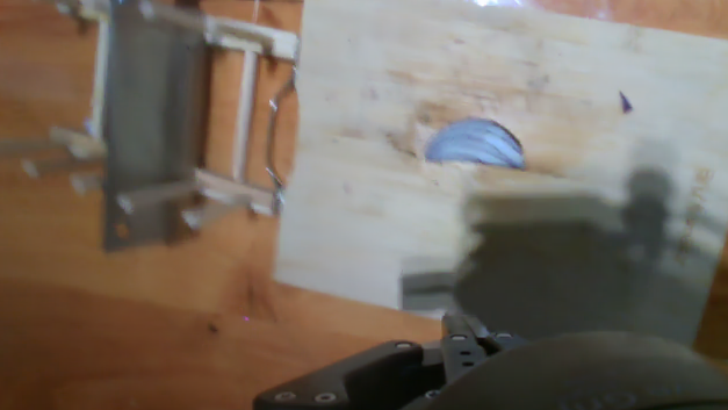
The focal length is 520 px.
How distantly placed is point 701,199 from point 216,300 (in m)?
0.400

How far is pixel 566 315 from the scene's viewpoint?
40.4cm

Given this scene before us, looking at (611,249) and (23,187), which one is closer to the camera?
(611,249)

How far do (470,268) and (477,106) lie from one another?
12.6 centimetres

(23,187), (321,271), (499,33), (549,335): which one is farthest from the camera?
(23,187)

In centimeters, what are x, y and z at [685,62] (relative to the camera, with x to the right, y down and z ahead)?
(22.0, -9.8, 35.8)

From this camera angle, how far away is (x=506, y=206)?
1.309ft

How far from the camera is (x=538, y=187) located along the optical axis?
39.2 cm

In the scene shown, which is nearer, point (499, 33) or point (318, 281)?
point (499, 33)

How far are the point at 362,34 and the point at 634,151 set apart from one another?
21.6cm

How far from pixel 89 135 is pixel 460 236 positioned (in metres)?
0.337

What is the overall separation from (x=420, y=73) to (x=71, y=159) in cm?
28.4

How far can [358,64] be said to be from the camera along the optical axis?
1.319ft

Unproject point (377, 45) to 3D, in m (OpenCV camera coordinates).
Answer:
(0.011, -0.120, 0.397)

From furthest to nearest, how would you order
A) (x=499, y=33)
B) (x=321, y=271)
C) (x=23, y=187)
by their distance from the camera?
(x=23, y=187), (x=321, y=271), (x=499, y=33)

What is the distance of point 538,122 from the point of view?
0.383 metres

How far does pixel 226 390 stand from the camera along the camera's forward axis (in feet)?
1.616

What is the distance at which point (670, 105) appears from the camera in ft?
1.196

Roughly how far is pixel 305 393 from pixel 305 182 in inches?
12.94

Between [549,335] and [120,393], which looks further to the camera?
[120,393]

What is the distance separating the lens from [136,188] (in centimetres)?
39.6

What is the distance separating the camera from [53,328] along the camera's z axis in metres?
0.520

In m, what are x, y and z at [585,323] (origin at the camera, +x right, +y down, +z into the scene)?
(0.171, 0.091, 0.403)
